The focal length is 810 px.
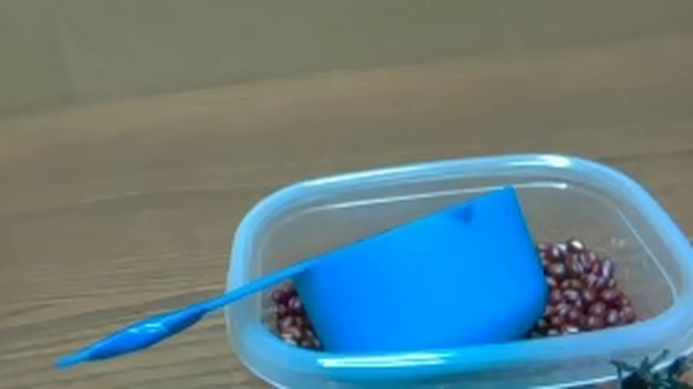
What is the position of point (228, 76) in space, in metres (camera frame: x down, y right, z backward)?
(-0.092, -0.092, -0.618)

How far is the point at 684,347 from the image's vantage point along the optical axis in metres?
0.264

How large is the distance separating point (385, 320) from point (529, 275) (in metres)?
0.052

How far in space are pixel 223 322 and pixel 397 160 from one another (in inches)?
6.55

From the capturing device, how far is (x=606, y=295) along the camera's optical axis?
1.066 feet

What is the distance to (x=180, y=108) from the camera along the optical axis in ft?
1.942

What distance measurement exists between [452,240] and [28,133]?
0.407 meters

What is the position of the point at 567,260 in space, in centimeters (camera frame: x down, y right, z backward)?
(2.5, 8.6, -34.6)

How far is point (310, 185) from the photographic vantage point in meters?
0.343

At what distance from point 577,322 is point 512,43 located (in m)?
0.347

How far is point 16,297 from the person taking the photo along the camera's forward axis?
0.412m

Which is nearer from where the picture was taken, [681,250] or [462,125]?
[681,250]

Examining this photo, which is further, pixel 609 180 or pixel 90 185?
pixel 90 185

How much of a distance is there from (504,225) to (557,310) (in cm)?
5.3

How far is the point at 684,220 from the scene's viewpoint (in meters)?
0.430

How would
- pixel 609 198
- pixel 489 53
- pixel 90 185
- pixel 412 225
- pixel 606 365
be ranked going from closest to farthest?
pixel 606 365
pixel 412 225
pixel 609 198
pixel 90 185
pixel 489 53

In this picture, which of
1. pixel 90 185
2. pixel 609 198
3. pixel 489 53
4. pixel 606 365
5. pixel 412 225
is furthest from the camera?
pixel 489 53

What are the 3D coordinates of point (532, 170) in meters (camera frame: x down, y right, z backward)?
(-0.011, 0.075, -0.349)

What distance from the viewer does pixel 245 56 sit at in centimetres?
61.1

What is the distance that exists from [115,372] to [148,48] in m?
0.310

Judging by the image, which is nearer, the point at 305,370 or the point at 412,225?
the point at 305,370

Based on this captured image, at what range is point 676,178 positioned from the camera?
46.3cm

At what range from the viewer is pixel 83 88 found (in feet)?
2.014
